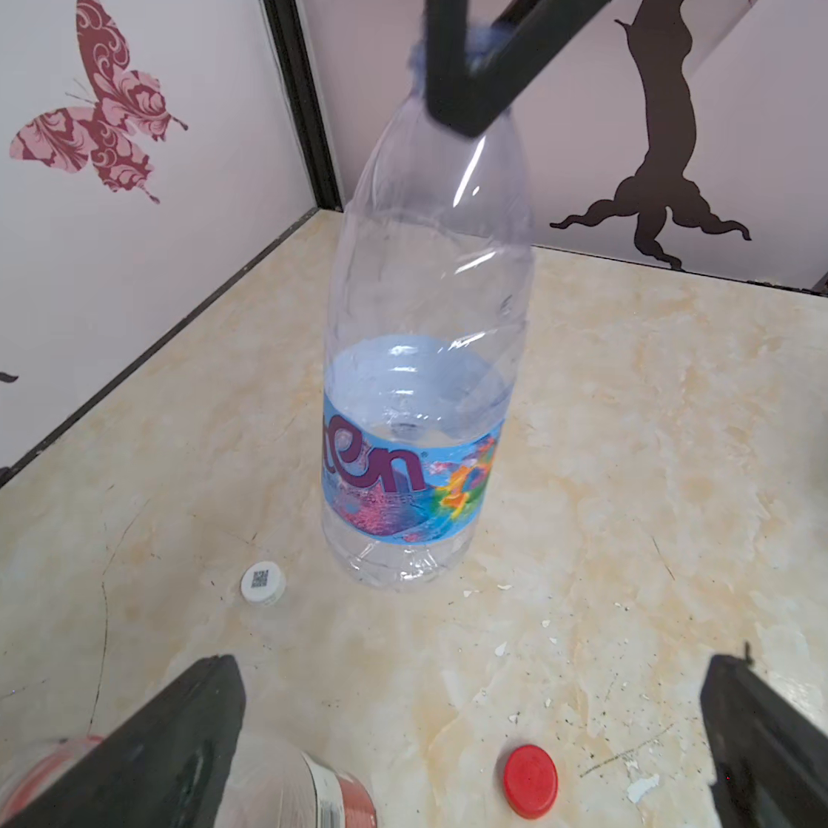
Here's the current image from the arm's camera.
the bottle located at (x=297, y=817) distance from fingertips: 12.6cm
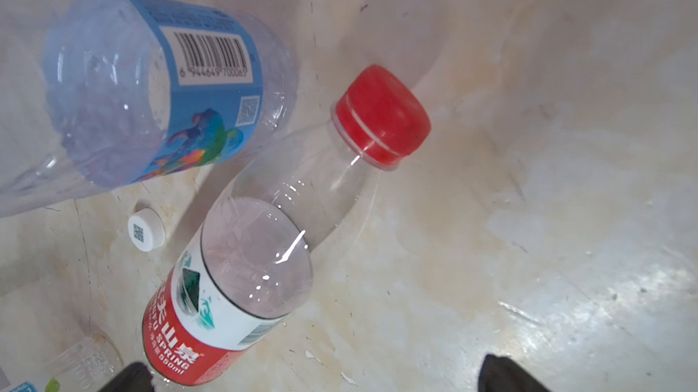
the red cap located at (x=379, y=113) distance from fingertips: 7.7cm
